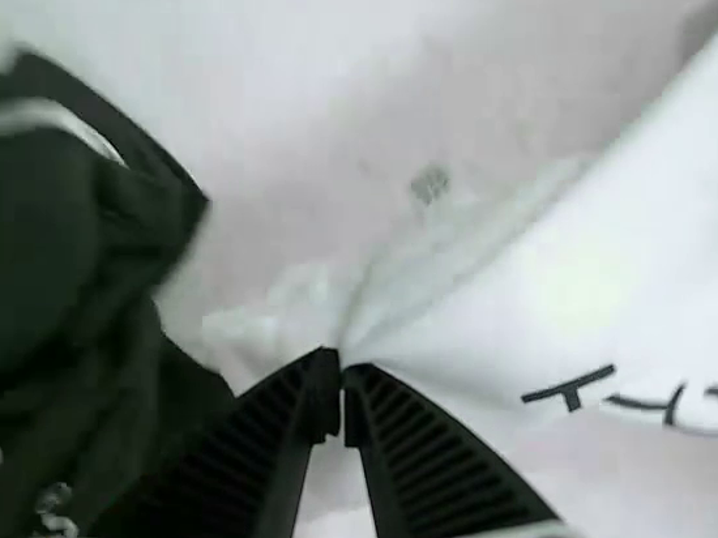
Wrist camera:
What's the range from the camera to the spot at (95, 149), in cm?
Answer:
Roughly 19.7 centimetres from the viewpoint.
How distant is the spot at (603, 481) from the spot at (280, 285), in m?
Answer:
0.142 metres or so.
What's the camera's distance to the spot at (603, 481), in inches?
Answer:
That's 8.8 inches.
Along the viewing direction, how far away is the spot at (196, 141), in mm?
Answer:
Approximately 219 millimetres.
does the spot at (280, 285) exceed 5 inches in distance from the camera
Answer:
yes
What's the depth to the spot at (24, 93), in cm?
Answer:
Depth: 19.7 centimetres.
